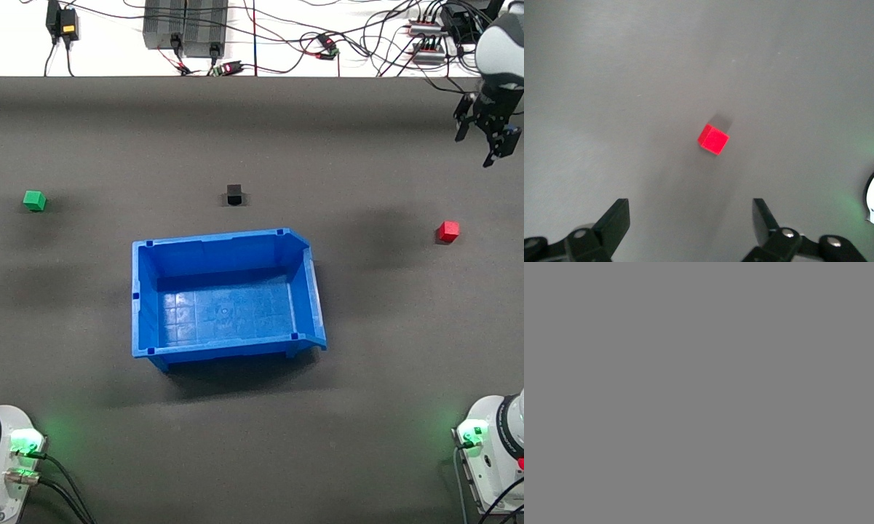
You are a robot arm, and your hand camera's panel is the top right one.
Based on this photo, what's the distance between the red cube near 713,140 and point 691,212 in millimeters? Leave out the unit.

159

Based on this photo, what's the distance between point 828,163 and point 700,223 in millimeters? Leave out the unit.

299

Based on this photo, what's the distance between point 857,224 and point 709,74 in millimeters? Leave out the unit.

513

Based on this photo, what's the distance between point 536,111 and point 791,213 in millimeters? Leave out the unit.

508

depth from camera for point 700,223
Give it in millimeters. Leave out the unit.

412

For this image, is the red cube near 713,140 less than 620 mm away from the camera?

yes

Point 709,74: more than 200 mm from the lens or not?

yes

